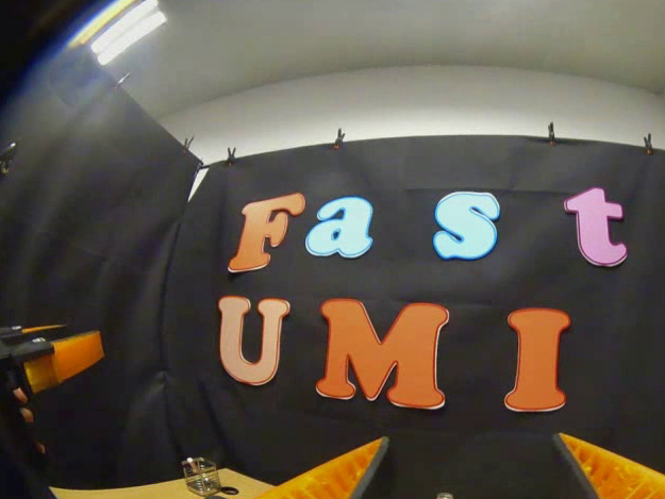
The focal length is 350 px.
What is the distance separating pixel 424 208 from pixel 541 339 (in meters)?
0.479

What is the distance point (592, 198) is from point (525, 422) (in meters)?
0.675

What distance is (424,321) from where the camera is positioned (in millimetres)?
764

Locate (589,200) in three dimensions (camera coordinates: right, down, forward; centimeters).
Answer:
(63.9, -18.0, 72.5)

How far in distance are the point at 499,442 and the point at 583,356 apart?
0.979 ft

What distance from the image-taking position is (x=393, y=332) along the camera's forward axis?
0.785 meters

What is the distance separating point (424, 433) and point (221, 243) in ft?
2.862

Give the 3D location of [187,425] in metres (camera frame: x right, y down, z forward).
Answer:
(-0.504, 0.545, 0.891)

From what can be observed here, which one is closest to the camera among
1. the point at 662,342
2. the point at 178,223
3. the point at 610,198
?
the point at 662,342

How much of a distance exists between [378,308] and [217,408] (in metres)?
0.597

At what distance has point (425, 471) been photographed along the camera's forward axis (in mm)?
627

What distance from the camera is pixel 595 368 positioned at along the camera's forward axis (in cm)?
56.7

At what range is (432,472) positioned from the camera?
0.619 metres

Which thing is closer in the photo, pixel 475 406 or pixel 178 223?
pixel 475 406

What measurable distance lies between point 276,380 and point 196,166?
0.972 m

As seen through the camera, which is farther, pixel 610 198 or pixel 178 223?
pixel 178 223

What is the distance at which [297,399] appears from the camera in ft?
2.703

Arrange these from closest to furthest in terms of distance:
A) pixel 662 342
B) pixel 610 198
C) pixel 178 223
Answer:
pixel 662 342
pixel 610 198
pixel 178 223

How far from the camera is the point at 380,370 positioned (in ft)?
2.496

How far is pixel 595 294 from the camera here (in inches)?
24.87

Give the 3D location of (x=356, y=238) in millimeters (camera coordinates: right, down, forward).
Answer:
(65, -33, 931)

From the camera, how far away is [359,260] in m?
0.902
